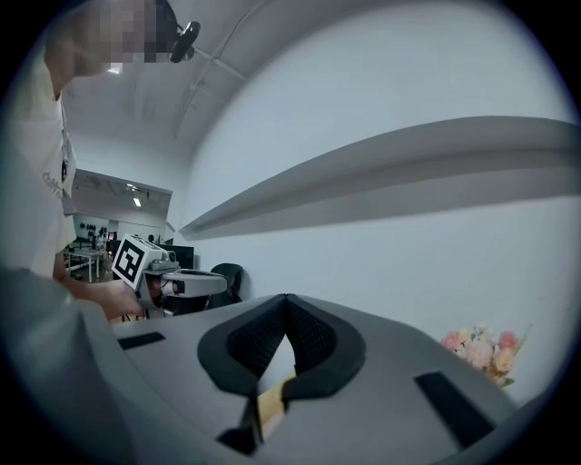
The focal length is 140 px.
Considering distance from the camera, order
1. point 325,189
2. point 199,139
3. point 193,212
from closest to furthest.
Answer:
1. point 325,189
2. point 193,212
3. point 199,139

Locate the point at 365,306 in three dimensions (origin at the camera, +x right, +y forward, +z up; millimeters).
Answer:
(230, 356, -234)

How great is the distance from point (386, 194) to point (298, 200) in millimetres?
336

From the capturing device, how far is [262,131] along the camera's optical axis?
0.55 meters

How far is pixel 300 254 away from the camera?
1.756 ft

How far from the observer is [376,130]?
0.24 meters

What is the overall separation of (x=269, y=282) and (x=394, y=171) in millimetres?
667

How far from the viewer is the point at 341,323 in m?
0.07

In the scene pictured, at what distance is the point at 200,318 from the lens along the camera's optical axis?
0.206ft

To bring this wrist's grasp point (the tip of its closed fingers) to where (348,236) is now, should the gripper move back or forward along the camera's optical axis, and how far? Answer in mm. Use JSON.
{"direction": "forward", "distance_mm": 318}

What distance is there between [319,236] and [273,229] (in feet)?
0.80

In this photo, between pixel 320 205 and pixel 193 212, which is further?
pixel 193 212

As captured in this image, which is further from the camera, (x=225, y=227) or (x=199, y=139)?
(x=199, y=139)

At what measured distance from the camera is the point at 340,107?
30.2 cm

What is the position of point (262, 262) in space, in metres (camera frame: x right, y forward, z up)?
(-0.136, 0.670, -0.165)

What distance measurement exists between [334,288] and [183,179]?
288.1 centimetres

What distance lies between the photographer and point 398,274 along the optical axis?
0.31 meters

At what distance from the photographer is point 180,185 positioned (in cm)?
201.7

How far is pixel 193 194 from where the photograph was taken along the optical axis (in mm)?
1302

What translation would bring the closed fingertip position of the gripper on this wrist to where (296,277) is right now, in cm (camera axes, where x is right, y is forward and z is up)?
(3.3, 42.5, -13.7)

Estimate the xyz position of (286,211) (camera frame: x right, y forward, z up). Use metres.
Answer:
(-0.016, 0.612, 0.085)

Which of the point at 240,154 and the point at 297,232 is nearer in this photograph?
the point at 297,232

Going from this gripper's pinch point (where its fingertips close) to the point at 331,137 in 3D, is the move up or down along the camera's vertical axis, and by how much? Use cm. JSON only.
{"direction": "up", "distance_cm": 29.5}

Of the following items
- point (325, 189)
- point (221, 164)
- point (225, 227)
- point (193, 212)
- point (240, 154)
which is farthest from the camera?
point (193, 212)

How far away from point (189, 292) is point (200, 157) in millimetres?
2003

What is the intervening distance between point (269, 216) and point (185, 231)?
79.29 inches

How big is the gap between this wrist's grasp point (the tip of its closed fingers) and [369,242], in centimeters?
36.8
